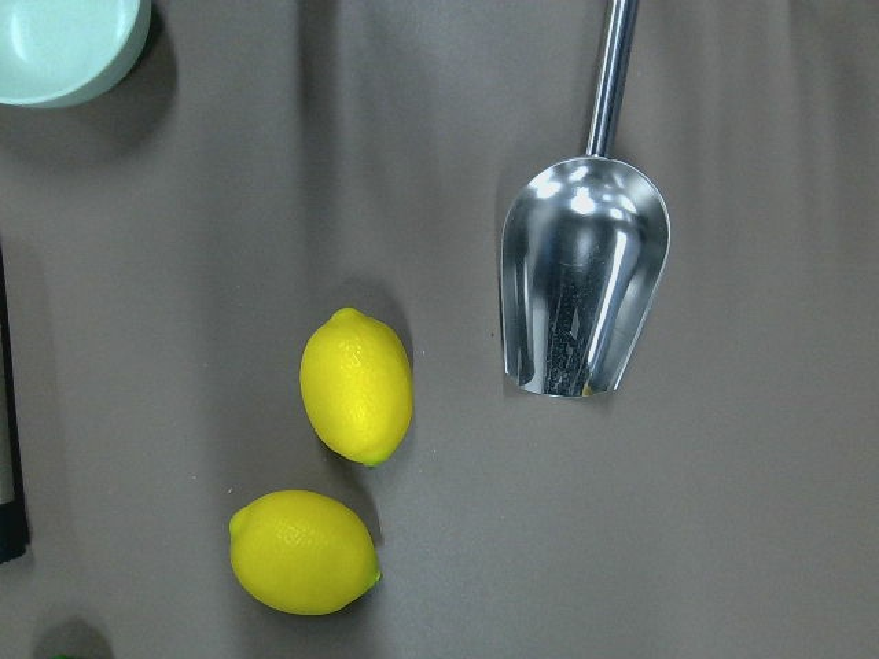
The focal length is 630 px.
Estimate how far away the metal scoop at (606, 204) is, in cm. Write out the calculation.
Physical span ~ 8.4 cm
Opposite edges: (532, 179), (669, 225)
Apparent span = sqrt((669 - 532)**2 + (225 - 179)**2) = 145 px
Depth = focal length * physical span / apparent span = 630 * 8.4 / 145 = 36.5 cm
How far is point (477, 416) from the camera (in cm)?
41.0
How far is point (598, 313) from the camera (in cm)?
38.2
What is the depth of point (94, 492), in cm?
40.9
